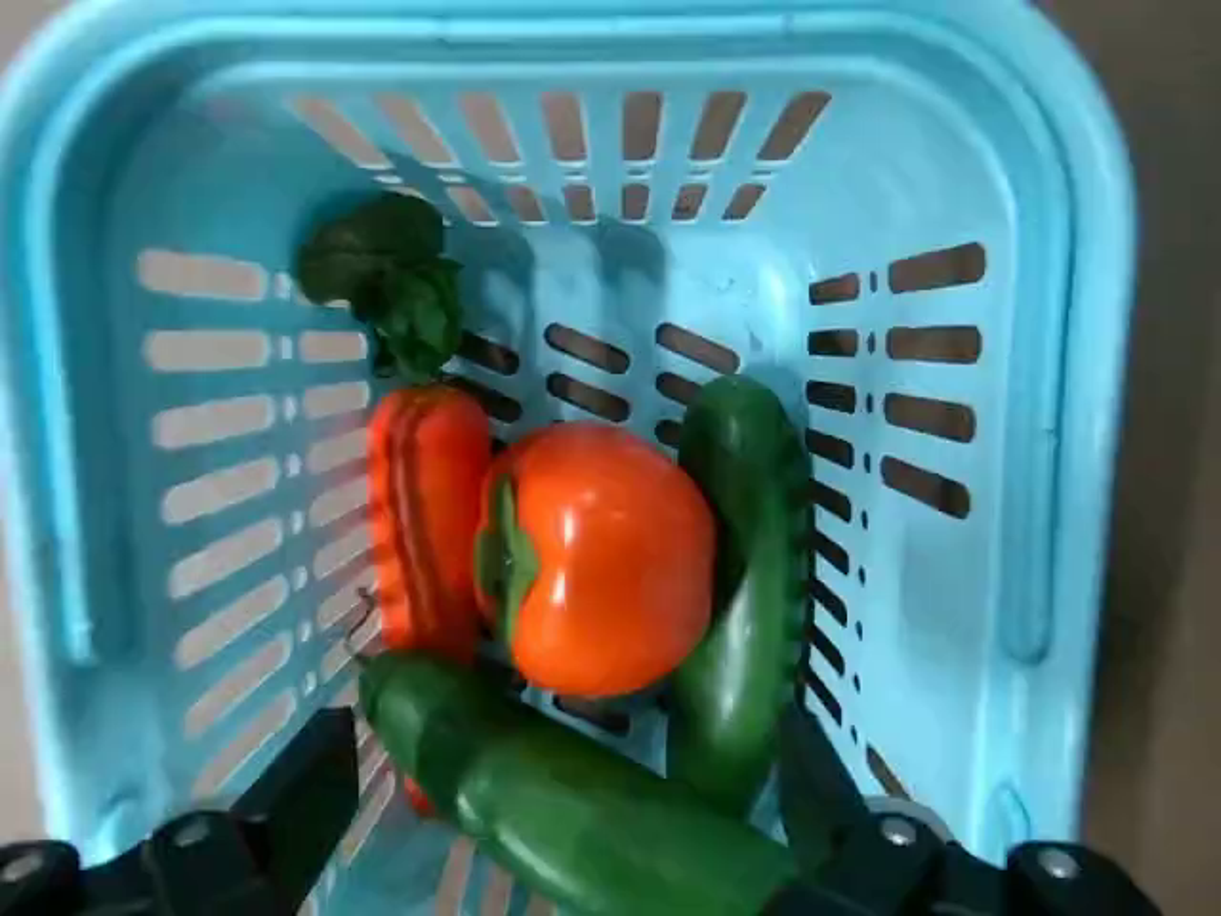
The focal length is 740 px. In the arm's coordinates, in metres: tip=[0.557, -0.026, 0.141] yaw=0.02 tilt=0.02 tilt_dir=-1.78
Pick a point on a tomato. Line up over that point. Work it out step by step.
Tomato: at (596, 529)
Where the gripper would land: (584, 626)
Gap right in the image ≈ 0.004 m
Gap up in the image ≈ 0.028 m
Image right, in the arm's axes = (cos(yaw), sin(yaw)) = (cos(0.02), sin(0.02)) = (1.000, 0.020)
Image up, in the arm's axes = (-sin(yaw), cos(yaw)) = (-0.020, 1.000)
Move = gap right × image right + gap up × image up = 0.004 × (1.000, 0.020) + 0.028 × (-0.020, 1.000) = (0.003, 0.028) m
New position = tip + move = (0.557, -0.026) + (0.003, 0.028) = (0.560, 0.002) m
Distance to move = √(0.003² + 0.028²) = 0.028 m
Lined up already (within 0.02 m)? 0.028 ≥ 0.02, so no
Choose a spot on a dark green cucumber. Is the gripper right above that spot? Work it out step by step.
Dark green cucumber: at (617, 840)
Where the gripper would land: (584, 626)
Gap right in the image ≈ 0.009 m
Gap up in the image ≈ -0.066 m
Image right, in the arm's axes = (cos(yaw), sin(yaw)) = (cos(0.02), sin(0.02)) = (1.000, 0.020)
Image up, in the arm's axes = (-sin(yaw), cos(yaw)) = (-0.020, 1.000)
Move = gap right × image right + gap up × image up = 0.009 × (1.000, 0.020) + (-0.066) × (-0.020, 1.000) = (0.010, -0.066) m
New position = tip + move = (0.557, -0.026) + (0.010, -0.066) = (0.567, -0.092) m
Distance to move = √(0.010² + (-0.066)²) = 0.067 m
Lined up (within 0.02 m)? 0.067 ≥ 0.02, so no
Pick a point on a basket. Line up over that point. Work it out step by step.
Basket: at (853, 205)
Where the gripper would land: (584, 626)
Gap right in the image ≈ 0.074 m
Gap up in the image ≈ 0.117 m
Image right, in the arm's axes = (cos(yaw), sin(yaw)) = (cos(0.02), sin(0.02)) = (1.000, 0.020)
Image up, in the arm's axes = (-sin(yaw), cos(yaw)) = (-0.020, 1.000)
Move = gap right × image right + gap up × image up = 0.074 × (1.000, 0.020) + 0.117 × (-0.020, 1.000) = (0.072, 0.118) m
New position = tip + move = (0.557, -0.026) + (0.072, 0.118) = (0.629, 0.092) m
Distance to move = √(0.072² + 0.118²) = 0.138 m
Lined up already (within 0.02 m)? 0.138 ≥ 0.02, so no
